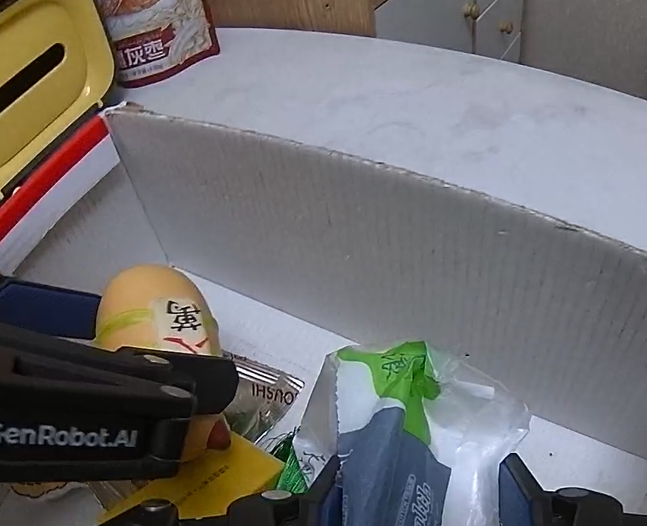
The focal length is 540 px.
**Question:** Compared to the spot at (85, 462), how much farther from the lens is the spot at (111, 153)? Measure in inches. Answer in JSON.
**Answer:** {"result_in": 5.6}

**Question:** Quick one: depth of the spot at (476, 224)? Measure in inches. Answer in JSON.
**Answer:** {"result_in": 6.4}

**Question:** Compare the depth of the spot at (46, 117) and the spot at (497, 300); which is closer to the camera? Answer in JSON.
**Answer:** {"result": "spot at (497, 300)"}

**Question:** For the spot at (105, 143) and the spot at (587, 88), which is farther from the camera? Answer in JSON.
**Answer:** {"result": "spot at (587, 88)"}

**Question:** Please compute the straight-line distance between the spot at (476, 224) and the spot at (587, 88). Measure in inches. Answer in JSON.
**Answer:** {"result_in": 11.2}

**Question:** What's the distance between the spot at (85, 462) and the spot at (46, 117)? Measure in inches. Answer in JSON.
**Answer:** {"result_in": 15.2}

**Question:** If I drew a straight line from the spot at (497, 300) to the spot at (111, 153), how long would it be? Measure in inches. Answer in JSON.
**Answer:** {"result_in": 7.3}

